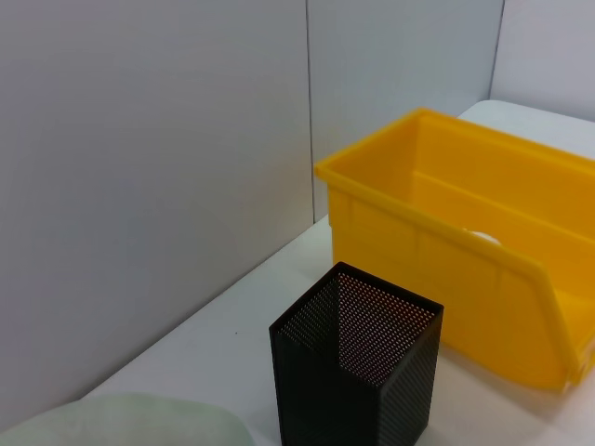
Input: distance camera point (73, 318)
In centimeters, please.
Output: Estimated at 38.9 cm.
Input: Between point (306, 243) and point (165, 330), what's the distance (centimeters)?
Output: Somewhere around 16.4 cm.
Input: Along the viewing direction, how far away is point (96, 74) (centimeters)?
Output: Maybe 33.9 cm.
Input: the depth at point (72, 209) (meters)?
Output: Looks like 0.357 m.
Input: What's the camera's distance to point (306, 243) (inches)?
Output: Roughly 21.9 in from the viewpoint.
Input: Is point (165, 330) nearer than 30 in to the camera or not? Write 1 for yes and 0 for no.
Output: 1
